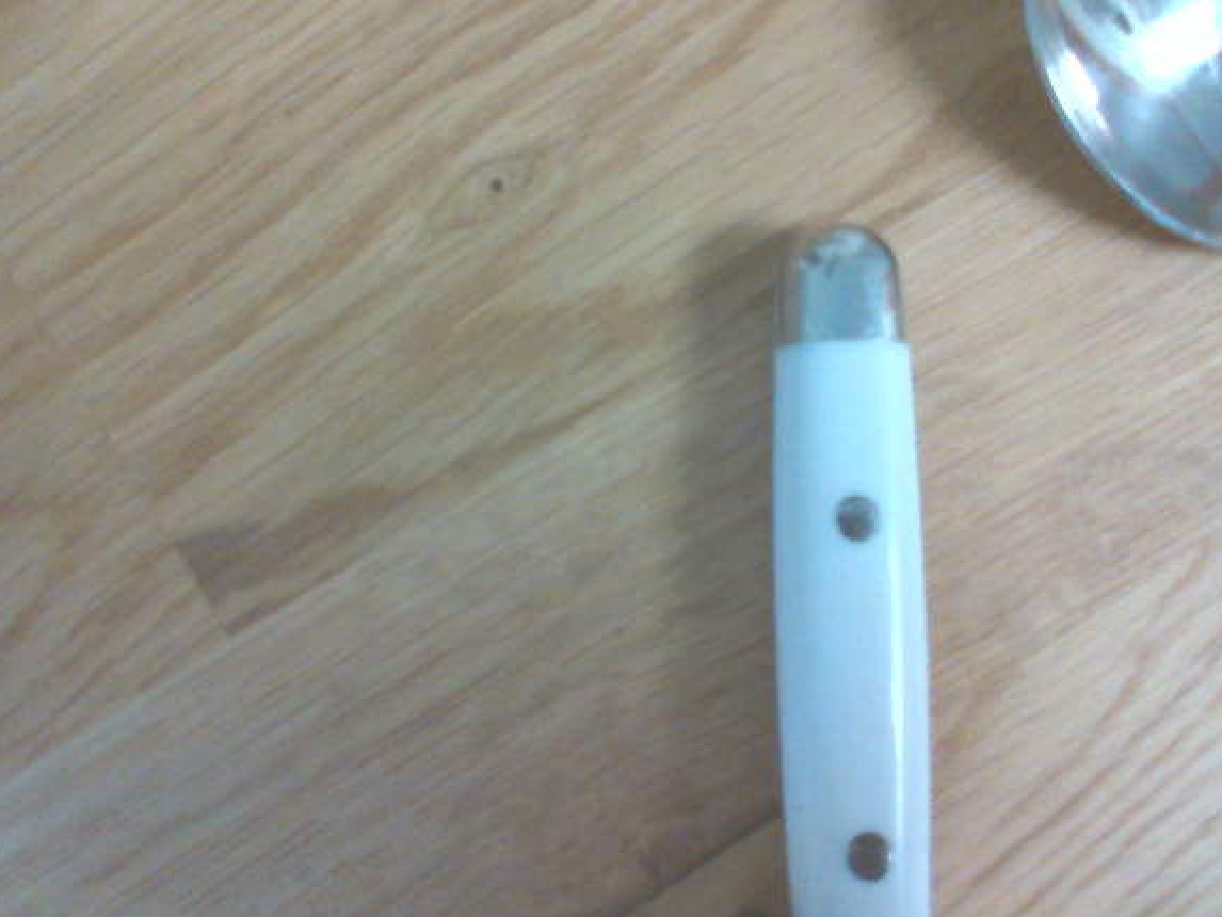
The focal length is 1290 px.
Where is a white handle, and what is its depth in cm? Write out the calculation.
Location: (851, 585)
Edge pixels: (776, 634), (923, 629)
Size in pixels = sqrt((923 - 776)^2 + (634 - 629)^2) = 147 px
Actual size: about 1.4 cm
Distance from the camera = focal length * actual size / size in pixels = 1290 * 1.4 / 147 = 12.3 cm
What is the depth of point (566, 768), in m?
0.145
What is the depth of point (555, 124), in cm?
15.2
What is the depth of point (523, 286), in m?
0.150
